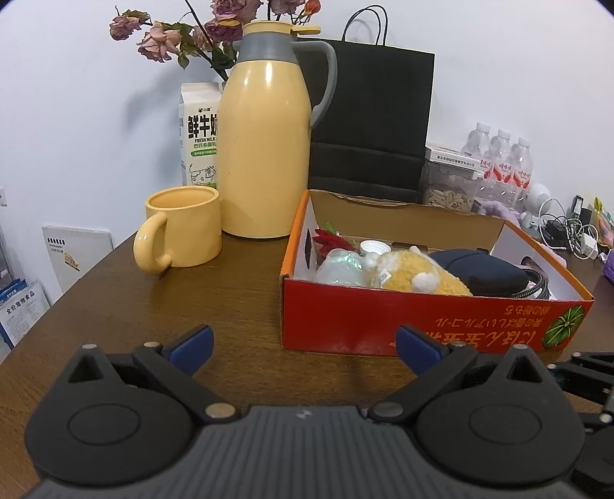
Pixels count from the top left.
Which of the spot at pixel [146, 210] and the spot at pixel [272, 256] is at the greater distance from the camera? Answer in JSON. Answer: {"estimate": "spot at pixel [272, 256]"}
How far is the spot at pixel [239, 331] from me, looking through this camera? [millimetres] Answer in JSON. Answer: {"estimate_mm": 240}
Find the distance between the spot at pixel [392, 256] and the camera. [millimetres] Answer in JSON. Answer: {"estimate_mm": 212}
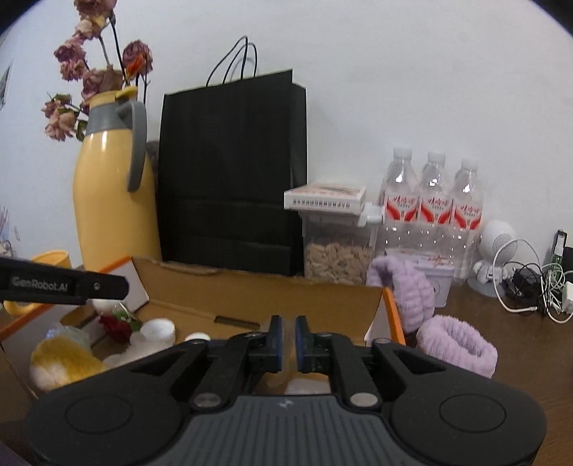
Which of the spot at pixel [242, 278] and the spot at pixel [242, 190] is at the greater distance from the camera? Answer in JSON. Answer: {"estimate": "spot at pixel [242, 190]"}
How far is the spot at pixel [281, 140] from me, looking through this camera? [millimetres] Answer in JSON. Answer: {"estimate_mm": 341}
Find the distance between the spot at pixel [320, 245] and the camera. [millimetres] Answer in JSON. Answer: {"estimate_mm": 372}
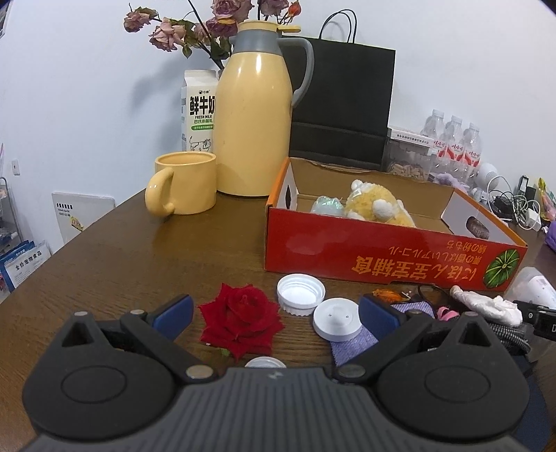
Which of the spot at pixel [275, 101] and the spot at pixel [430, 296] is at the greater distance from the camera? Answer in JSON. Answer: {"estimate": "spot at pixel [275, 101]"}
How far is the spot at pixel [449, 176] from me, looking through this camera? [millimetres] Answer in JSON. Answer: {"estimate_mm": 434}
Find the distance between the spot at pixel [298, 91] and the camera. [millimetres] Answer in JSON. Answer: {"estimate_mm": 374}
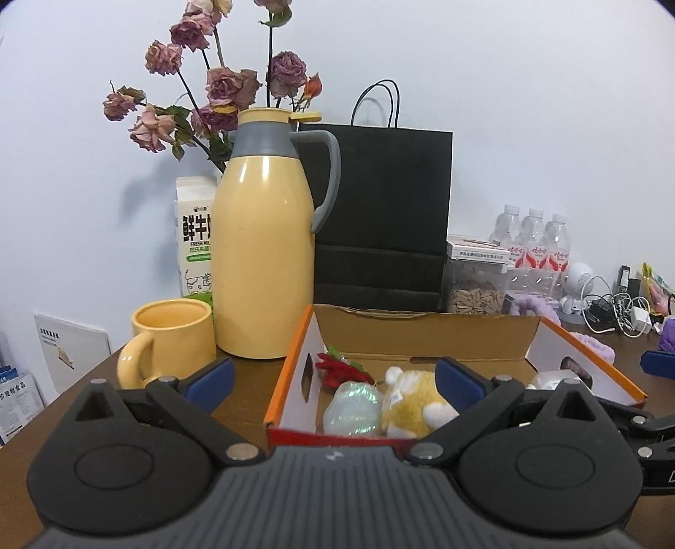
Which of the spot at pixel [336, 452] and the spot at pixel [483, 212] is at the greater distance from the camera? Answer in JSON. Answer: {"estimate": "spot at pixel [483, 212]"}
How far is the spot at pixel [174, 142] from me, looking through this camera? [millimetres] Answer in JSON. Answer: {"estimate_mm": 401}
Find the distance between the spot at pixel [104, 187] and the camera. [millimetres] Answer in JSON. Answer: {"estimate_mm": 602}
